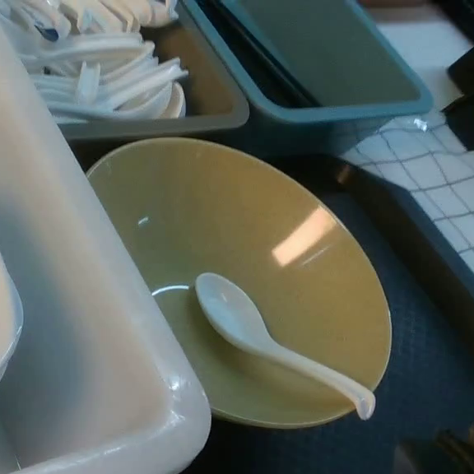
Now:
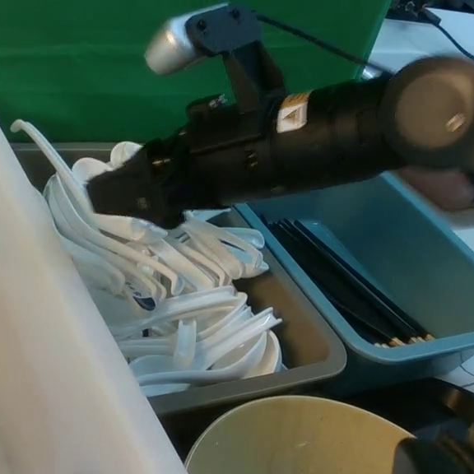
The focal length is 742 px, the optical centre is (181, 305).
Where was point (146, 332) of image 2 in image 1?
[46, 70]
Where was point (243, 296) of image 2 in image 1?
[150, 45]
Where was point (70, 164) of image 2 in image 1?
out of view
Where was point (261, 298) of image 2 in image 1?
[168, 51]
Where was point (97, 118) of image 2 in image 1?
out of view
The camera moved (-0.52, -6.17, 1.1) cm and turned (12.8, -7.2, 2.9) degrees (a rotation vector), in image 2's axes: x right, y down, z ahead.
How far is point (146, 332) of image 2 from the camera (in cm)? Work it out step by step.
Match in image 1: (46, 70)
Lens distortion: small
Without the rotation = (46, 70) rotated by (-12.8, 7.2, -2.9) degrees = (138, 250)
Parallax in y = 250 − 332 = -82 px
Pixels from centre = 250 − 305 = -55 px
Depth = (focal length × move down − pixels from centre × move ahead) / parallax = (742 × (-6.17) − (-55) × 1.1) / (-82) = (-4578.14 − (-60.5)) / (-82) = -4517.64 / (-82) = 55.1 cm
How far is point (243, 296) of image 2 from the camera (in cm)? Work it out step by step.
Match in image 1: (150, 45)
Lens distortion: small
Without the rotation = (150, 45) rotated by (-12.8, 7.2, -2.9) degrees = (235, 220)
Parallax in y = 220 − 296 = -76 px
Pixels from centre = 220 − 305 = -85 px
Depth = (focal length × move down − pixels from centre × move ahead) / parallax = (742 × (-6.17) − (-85) × 1.1) / (-76) = (-4578.14 − (-93.5)) / (-76) = -4484.64 / (-76) = 59.0 cm
